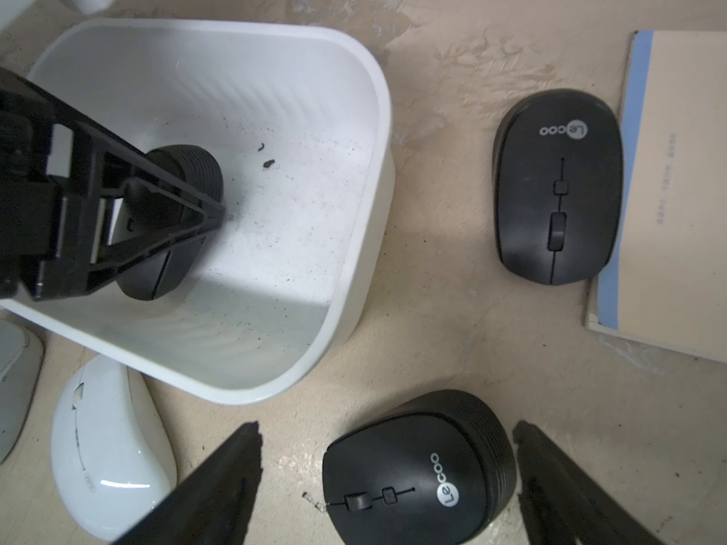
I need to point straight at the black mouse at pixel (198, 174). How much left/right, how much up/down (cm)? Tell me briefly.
Shift it 12.0 cm to the left and 5.2 cm up.
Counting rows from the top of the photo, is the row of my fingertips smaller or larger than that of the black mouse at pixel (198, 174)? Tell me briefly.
The row number is larger for the fingertips.
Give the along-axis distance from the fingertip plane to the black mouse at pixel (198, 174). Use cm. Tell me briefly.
Around 13.2 cm forward.
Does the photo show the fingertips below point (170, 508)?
No.
